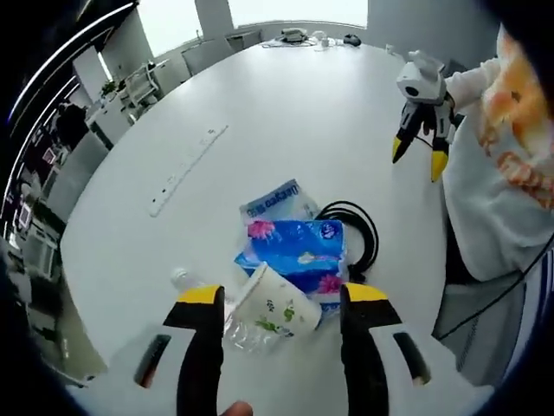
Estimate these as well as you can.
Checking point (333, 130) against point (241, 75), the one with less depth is point (333, 130).
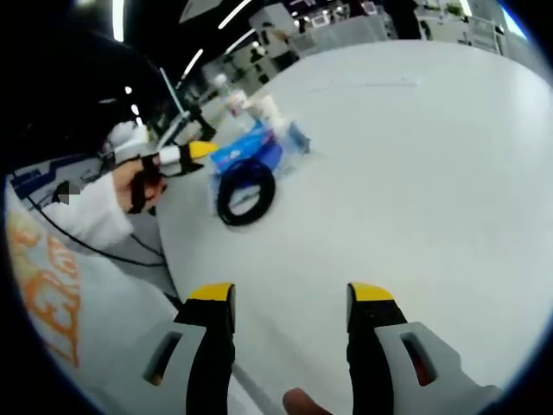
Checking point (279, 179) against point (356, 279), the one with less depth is point (356, 279).
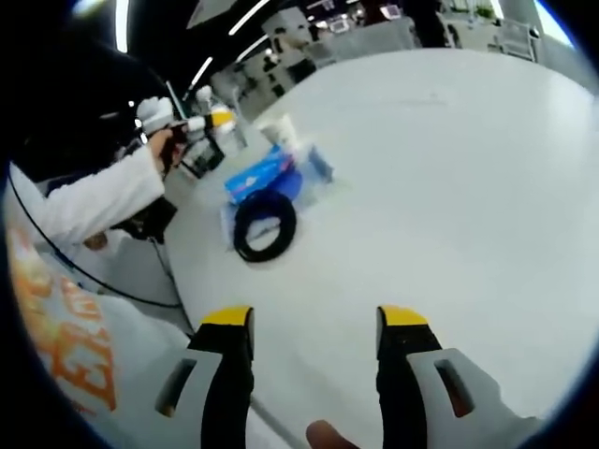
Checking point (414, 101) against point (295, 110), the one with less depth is point (414, 101).
